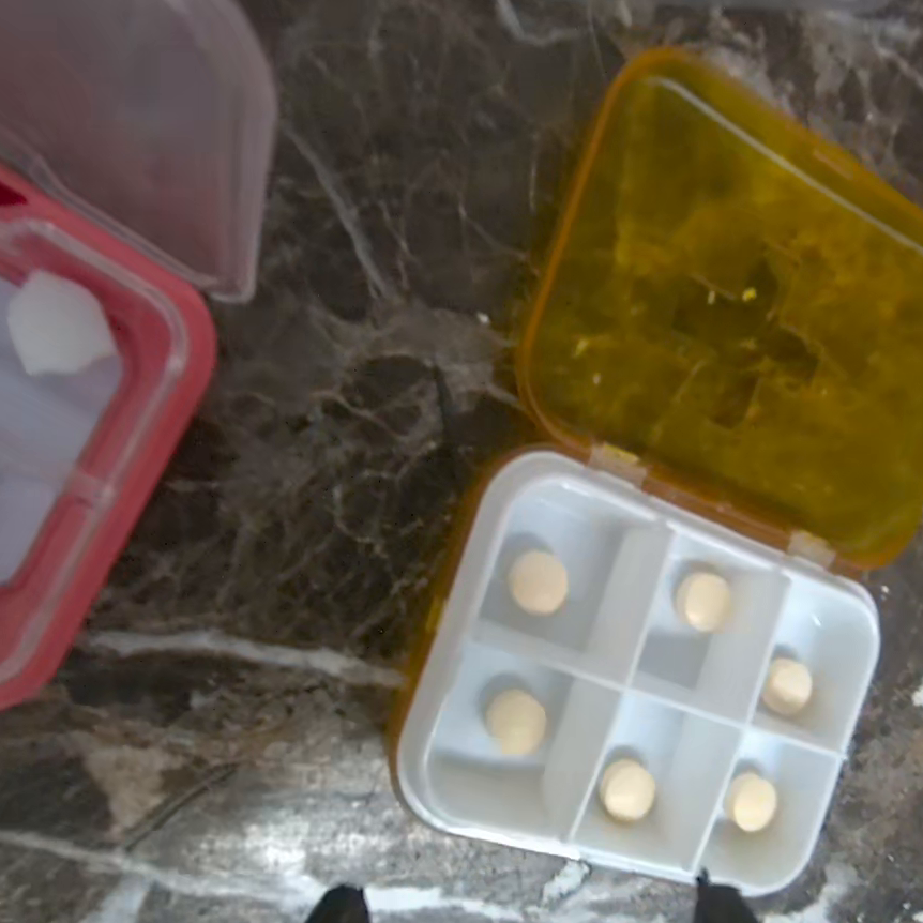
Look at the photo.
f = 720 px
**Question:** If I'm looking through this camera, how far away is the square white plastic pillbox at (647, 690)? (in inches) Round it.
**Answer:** 5 inches.

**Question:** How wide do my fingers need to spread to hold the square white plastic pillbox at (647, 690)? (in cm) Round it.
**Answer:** 7 centimeters.

